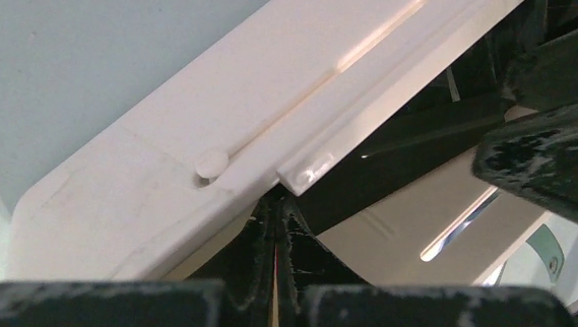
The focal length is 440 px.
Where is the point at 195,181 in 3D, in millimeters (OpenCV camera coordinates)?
(-17, 3, 81)

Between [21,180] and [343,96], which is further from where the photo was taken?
[21,180]

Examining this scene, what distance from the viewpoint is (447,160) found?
156 millimetres

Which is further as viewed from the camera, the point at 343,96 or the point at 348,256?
the point at 348,256

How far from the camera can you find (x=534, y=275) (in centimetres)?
36.1

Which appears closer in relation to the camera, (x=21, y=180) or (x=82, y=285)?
(x=82, y=285)

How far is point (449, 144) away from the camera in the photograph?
5.78 inches

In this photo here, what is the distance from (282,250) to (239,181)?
0.088 feet

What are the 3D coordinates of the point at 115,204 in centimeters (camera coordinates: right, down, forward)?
(-3.4, 0.8, 8.6)

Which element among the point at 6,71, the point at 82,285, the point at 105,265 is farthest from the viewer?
the point at 6,71

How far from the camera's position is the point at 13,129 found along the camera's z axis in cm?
10.4

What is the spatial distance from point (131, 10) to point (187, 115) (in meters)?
0.032

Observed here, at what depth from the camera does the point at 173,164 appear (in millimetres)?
87

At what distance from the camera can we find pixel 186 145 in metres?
0.089

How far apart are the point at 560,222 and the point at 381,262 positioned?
26.2 cm

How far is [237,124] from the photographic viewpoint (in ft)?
0.283

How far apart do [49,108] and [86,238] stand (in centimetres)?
4.2

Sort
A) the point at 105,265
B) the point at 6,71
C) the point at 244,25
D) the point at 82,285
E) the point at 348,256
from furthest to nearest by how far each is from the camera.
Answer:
the point at 348,256 > the point at 244,25 > the point at 6,71 > the point at 105,265 > the point at 82,285

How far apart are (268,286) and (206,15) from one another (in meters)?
0.075

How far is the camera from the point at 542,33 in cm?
13.6

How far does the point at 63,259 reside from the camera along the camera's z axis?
0.268 feet

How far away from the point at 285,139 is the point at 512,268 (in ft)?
0.988

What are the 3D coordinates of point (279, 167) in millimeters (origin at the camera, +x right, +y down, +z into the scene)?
(-2, 1, 76)
